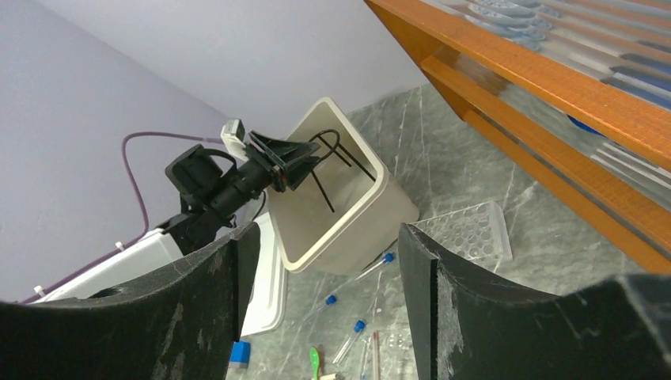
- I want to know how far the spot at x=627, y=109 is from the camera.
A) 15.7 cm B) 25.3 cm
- A) 15.7 cm
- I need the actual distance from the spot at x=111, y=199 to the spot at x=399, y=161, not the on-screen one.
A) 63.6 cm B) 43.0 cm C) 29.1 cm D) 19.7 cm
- A) 63.6 cm
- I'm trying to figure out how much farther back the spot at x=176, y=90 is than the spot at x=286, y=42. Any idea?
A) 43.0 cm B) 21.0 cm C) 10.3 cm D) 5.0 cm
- B) 21.0 cm
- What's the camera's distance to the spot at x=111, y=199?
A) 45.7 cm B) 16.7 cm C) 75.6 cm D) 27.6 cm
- C) 75.6 cm
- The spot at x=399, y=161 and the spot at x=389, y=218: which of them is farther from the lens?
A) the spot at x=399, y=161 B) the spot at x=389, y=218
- A) the spot at x=399, y=161
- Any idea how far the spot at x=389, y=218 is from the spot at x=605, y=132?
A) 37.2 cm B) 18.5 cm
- A) 37.2 cm
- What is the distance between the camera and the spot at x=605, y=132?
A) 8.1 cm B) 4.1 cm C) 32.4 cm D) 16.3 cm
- D) 16.3 cm
